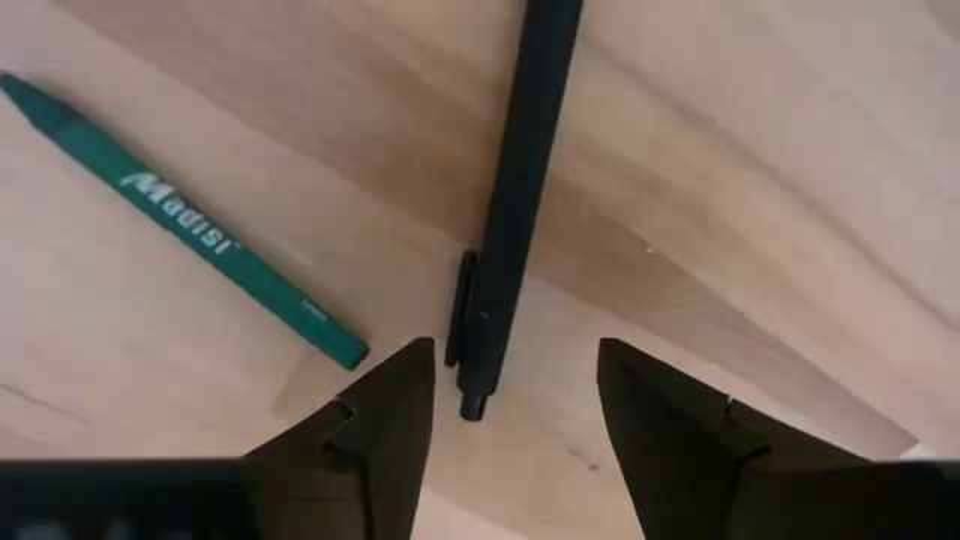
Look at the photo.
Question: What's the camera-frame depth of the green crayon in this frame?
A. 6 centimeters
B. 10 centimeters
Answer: B. 10 centimeters

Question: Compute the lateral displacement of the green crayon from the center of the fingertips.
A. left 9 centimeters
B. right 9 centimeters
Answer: A. left 9 centimeters

